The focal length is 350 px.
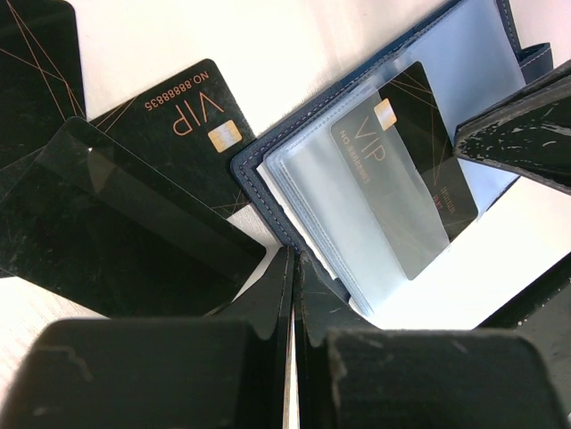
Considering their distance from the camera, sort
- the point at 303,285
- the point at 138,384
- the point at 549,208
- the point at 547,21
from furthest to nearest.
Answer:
the point at 549,208 → the point at 547,21 → the point at 303,285 → the point at 138,384

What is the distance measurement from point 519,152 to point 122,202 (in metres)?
0.156

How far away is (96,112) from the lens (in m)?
0.112

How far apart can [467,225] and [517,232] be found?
2.54 inches

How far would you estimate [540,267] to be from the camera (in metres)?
0.232

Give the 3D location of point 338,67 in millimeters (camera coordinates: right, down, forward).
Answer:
(20, -61, 143)

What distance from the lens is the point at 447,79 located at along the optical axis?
152mm

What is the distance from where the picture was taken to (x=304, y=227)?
142 millimetres

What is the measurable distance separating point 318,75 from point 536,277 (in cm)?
20.5

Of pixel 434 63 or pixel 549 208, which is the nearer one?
pixel 434 63

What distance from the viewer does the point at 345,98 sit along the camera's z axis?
0.448 ft

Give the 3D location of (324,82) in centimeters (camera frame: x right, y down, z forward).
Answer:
(1.4, -5.4, 14.2)

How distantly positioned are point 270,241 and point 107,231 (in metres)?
0.061

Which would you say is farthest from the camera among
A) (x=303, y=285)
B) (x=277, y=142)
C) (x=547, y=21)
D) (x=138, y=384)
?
(x=547, y=21)

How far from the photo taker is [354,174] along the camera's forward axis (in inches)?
5.65

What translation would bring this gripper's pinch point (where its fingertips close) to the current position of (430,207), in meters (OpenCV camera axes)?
(0.065, -0.023, 0.014)

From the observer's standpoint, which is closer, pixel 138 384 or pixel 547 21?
pixel 138 384

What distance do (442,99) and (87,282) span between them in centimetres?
16.1

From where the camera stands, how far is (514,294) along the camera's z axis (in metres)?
0.226

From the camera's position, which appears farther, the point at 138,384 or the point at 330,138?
the point at 330,138

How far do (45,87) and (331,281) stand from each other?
12.6cm

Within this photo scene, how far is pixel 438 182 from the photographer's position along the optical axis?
0.162 metres

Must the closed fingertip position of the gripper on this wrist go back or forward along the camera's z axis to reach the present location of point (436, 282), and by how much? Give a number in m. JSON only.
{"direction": "forward", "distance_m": 0.044}

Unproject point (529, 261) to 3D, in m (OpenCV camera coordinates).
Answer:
(0.157, 0.030, 0.226)

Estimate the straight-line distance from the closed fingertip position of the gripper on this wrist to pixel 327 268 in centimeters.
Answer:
1.6

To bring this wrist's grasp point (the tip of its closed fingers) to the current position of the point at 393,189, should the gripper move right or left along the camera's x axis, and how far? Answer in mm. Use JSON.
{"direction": "right", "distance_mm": 45}

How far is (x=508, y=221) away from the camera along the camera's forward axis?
8.21 inches
